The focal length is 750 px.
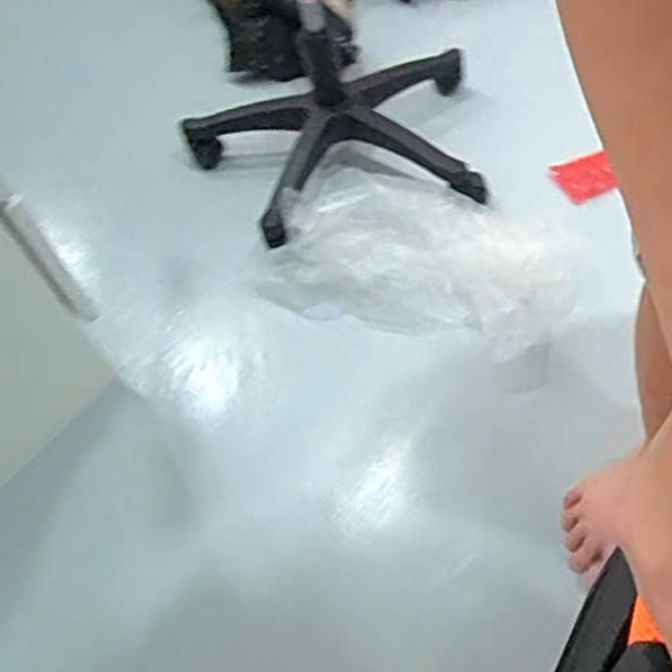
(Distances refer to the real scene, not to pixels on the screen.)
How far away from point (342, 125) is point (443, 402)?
0.475 meters

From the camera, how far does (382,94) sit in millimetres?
1186

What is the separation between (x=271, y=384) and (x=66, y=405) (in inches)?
22.56

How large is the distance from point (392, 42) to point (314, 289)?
2.026 feet

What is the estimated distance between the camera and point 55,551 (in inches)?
36.63

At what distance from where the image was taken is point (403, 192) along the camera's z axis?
1036 mm

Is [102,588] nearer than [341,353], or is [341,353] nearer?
[102,588]

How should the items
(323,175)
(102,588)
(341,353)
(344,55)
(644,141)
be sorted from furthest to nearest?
(344,55) > (323,175) > (341,353) > (102,588) > (644,141)

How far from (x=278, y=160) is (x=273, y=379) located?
48.4 centimetres

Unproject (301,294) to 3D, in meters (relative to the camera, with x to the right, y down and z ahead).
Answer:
(-0.046, -0.058, 1.051)

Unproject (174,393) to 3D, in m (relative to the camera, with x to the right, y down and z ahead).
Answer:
(-0.213, 0.075, 1.034)

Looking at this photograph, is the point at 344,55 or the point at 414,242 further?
the point at 344,55

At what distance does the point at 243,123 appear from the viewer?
1194mm

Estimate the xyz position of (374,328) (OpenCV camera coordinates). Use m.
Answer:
(0.054, -0.011, 1.028)

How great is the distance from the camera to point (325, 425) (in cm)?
98.6

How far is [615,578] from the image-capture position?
49.3 centimetres

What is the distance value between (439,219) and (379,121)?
11.12 inches

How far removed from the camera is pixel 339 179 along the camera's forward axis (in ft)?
3.579

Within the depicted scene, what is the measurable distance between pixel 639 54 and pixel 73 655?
33.70 inches

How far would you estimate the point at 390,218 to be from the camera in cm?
102.3

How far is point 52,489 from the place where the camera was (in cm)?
96.8

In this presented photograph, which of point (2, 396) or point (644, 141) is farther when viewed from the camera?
point (2, 396)

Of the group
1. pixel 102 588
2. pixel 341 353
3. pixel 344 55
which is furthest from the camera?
pixel 344 55
